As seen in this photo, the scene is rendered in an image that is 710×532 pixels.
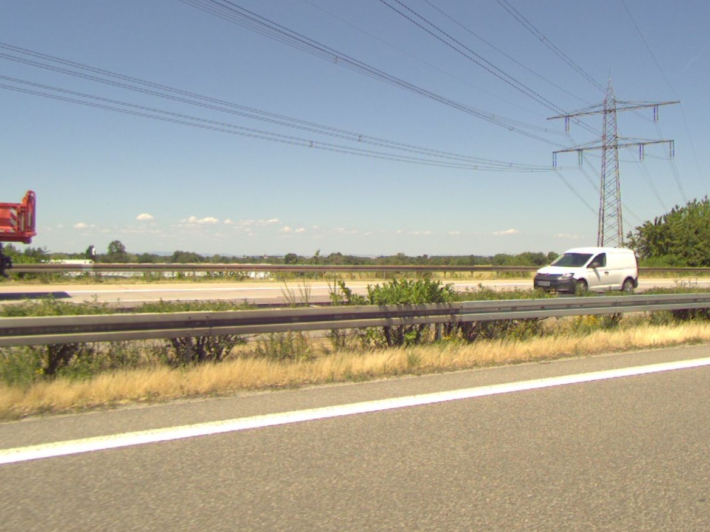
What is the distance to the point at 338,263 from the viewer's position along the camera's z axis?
29.3 metres

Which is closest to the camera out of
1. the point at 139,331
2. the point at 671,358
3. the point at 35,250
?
the point at 139,331

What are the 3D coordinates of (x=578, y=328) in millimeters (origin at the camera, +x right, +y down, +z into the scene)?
(3850, 1031, 10443)

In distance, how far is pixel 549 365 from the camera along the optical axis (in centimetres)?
790

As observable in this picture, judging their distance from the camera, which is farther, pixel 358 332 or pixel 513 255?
pixel 513 255

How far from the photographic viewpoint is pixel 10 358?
6791 mm

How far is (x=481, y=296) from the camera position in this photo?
9.65 metres

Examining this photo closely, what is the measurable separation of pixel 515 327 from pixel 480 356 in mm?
1578

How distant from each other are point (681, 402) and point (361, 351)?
3.73 m

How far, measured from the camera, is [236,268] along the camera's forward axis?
32.0 meters

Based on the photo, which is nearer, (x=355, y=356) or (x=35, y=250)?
(x=355, y=356)

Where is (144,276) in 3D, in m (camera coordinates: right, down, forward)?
(-8.78, 0.40, 24.86)

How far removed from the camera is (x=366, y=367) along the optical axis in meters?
7.65

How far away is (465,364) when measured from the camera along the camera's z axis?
26.4ft

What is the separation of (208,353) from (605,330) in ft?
22.5

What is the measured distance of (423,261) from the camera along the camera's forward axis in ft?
105

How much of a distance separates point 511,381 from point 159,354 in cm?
423

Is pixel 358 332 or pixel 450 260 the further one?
pixel 450 260

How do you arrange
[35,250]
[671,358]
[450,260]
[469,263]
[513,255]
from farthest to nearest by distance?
[513,255] → [450,260] → [469,263] → [35,250] → [671,358]

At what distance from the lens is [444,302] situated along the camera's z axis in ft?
30.0

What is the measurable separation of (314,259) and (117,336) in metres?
25.3

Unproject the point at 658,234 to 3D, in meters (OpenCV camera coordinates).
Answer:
(26.02, -2.68, 51.92)

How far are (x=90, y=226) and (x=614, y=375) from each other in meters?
14.7
